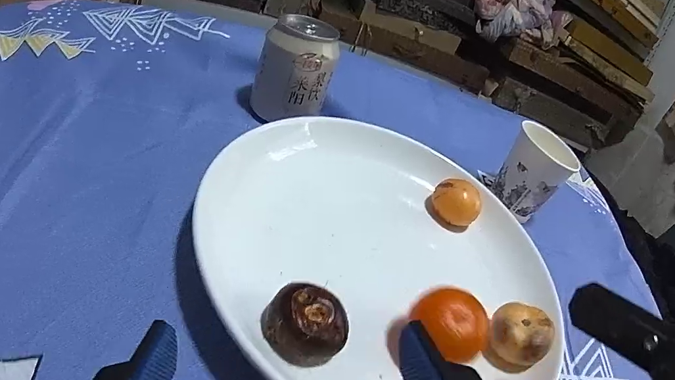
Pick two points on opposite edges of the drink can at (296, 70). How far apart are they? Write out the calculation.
True size: about 6.0 cm
Endpoints: (259, 60), (329, 80)
Size in the image = sqrt((329 - 259)^2 + (80 - 60)^2) = 73 px
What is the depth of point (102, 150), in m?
0.27
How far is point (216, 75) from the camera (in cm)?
37.6
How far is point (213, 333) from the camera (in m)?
0.20
